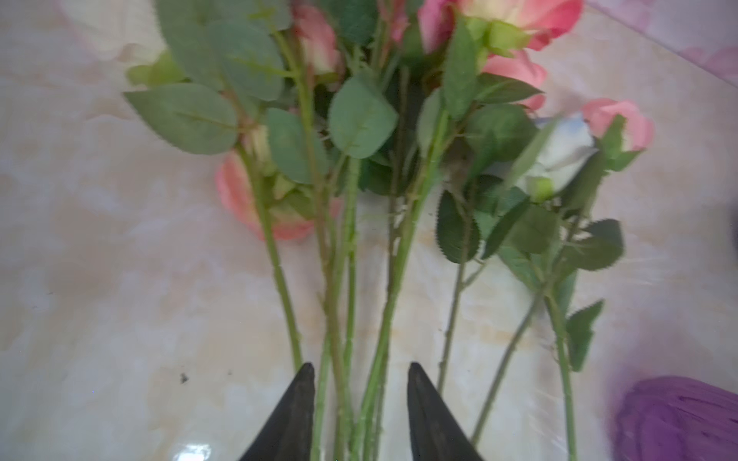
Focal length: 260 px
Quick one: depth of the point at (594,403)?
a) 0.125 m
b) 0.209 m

b)

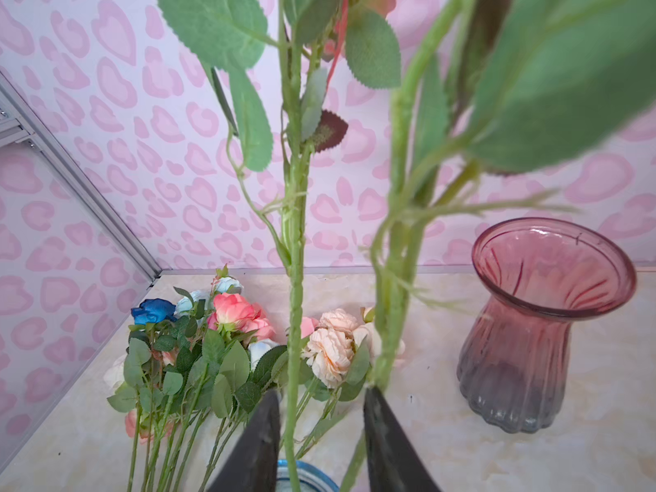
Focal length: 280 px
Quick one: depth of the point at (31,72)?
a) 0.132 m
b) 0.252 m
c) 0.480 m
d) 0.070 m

c)

